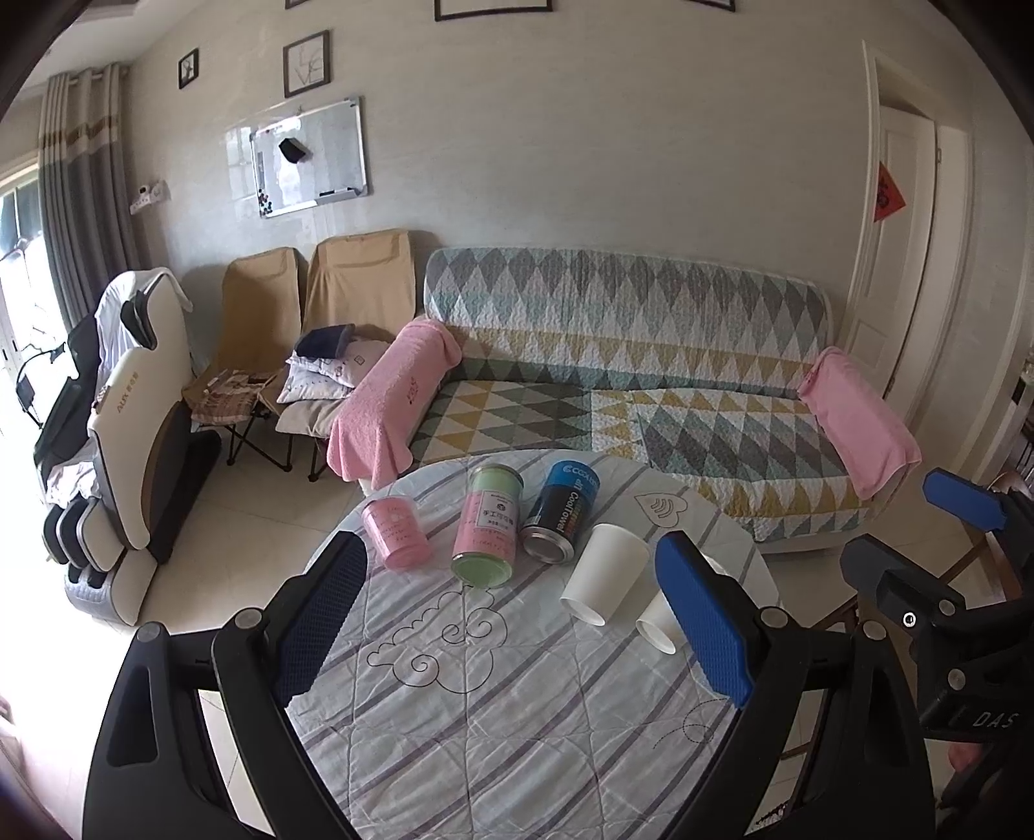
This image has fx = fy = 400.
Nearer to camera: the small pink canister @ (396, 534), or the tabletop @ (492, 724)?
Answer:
the tabletop
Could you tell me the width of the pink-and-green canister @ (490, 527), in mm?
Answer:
about 62 millimetres
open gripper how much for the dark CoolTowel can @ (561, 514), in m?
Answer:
about 0.059 metres
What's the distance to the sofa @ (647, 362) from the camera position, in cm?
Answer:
about 134.9 centimetres
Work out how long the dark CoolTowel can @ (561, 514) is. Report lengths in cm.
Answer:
about 12.6 centimetres
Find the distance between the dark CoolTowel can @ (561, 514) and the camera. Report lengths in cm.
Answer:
about 42.2 centimetres
